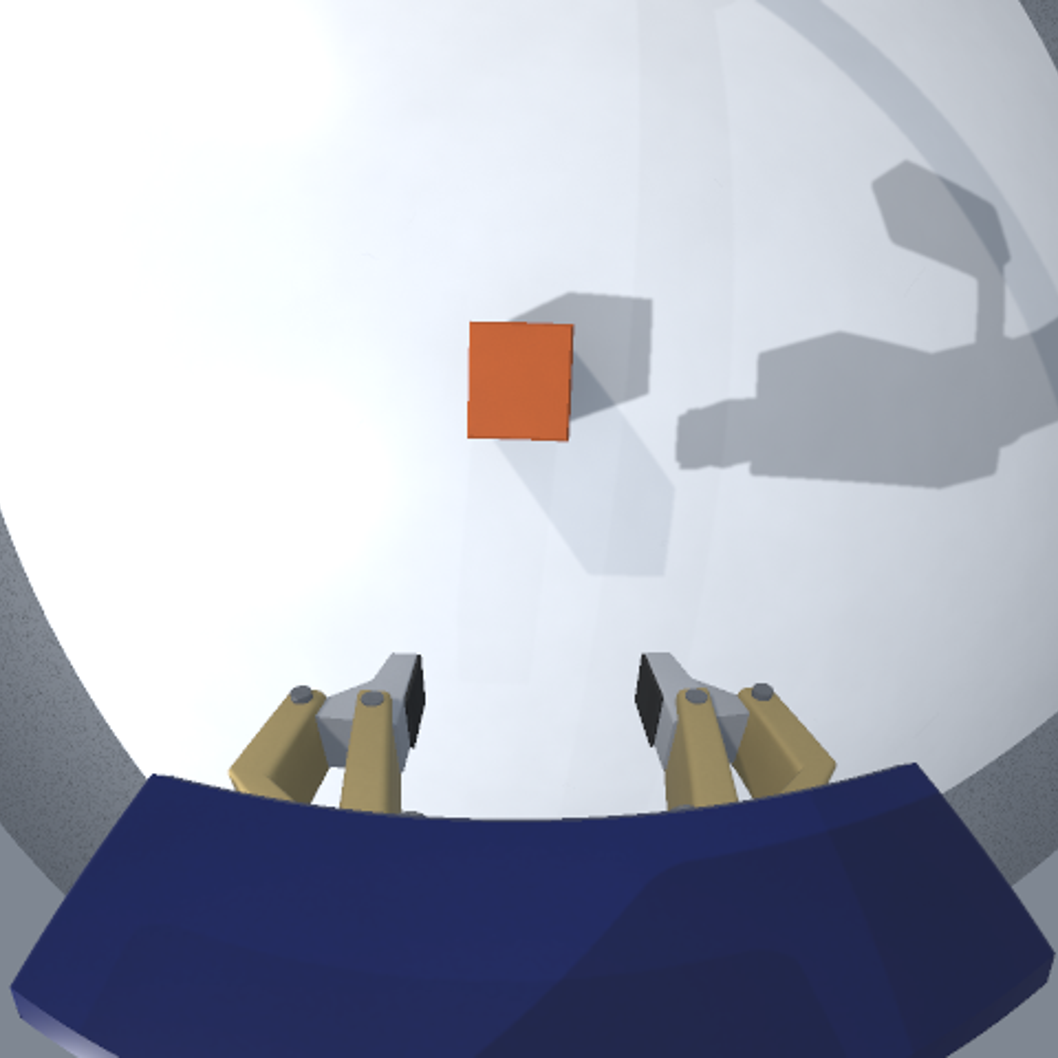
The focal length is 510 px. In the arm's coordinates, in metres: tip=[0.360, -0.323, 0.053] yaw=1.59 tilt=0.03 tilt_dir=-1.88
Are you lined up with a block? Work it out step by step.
Block: at (519, 380)
Going straight down, the gripper lands at: (529, 518)
Gap right in the image ≈ -0.005 m
Gap up in the image ≈ 0.066 m
Image right, in the arm's axes = (cos(yaw), sin(yaw)) = (cos(1.59), sin(1.59)) = (-0.019, 1.000)
Image up, in the arm's axes = (-sin(yaw), cos(yaw)) = (-1.000, -0.019)
Move = gap right × image right + gap up × image up = -0.005 × (-0.019, 1.000) + 0.066 × (-1.000, -0.019) = (-0.066, -0.006) m
Target = tip + move = (0.360, -0.323) + (-0.066, -0.006) = (0.294, -0.329) m
Length of the move = √((-0.066)² + (-0.006)²) = 0.066 m
Lined up (within 0.02 m)? 0.066 ≥ 0.02, so no
